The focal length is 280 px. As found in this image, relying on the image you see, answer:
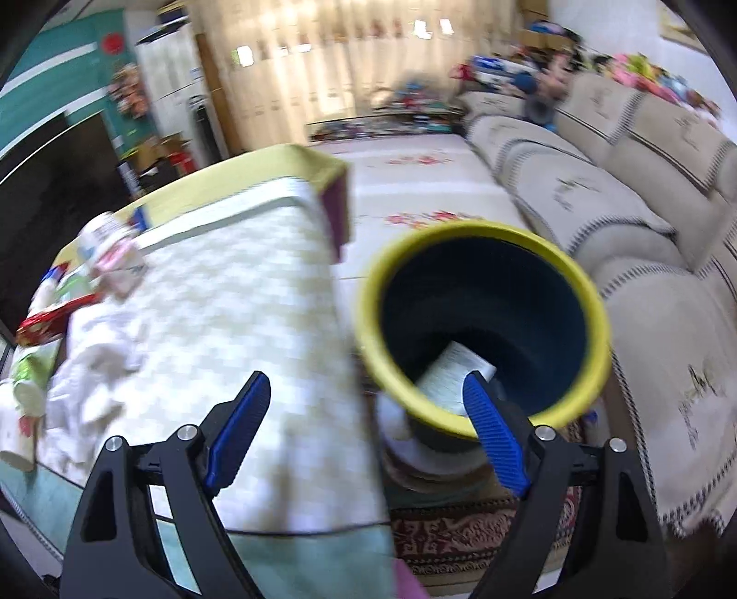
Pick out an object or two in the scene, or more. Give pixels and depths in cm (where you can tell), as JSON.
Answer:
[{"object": "bin", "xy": [483, 322], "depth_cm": 36.1}, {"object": "patterned red rug", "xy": [460, 534], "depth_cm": 53.6}, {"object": "sofa", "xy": [622, 207]}, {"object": "checkered tablecloth", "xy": [239, 285], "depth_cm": 20.4}]

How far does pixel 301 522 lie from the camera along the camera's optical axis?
9.7 centimetres

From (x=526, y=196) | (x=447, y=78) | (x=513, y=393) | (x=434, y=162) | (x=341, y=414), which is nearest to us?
(x=341, y=414)

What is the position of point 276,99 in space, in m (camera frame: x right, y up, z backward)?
(-0.858, 1.933, -2.104)

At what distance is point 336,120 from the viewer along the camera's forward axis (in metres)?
2.209

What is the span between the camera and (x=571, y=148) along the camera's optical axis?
3.520 feet

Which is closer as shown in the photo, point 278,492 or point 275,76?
point 278,492

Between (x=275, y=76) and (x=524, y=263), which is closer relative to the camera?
(x=524, y=263)

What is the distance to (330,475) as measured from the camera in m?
0.121

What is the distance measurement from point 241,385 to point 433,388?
282 mm

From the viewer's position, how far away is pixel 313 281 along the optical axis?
21.6 centimetres

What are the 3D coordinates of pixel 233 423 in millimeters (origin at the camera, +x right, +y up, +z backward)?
(-41, -38, -76)

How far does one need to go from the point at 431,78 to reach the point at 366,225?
1.987 meters

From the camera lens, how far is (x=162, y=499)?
0.098 m

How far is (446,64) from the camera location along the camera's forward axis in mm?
1806

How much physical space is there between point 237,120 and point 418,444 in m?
3.037

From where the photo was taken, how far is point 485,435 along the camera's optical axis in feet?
0.277

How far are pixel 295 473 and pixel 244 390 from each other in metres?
0.054
